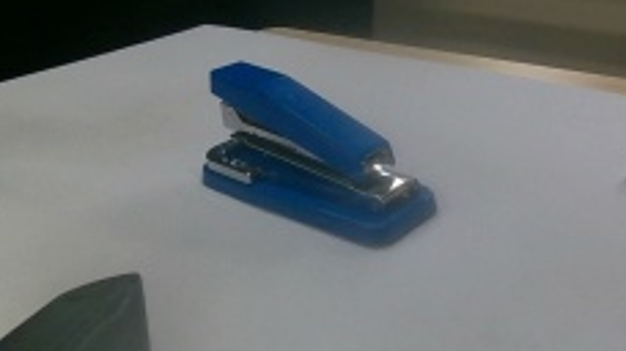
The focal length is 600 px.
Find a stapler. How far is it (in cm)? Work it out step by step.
Pixel: (300, 163)
Opposite edges: (294, 217), (337, 107)
Apparent size = √((337 - 294)² + (217 - 107)²) = 118 px
Physical size ≈ 5.7 cm
Distance = focal length · physical size / apparent size = 600 · 5.7 / 118 = 29.0 cm
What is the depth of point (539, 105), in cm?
40.8
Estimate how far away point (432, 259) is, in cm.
26.1
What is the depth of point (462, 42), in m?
1.581
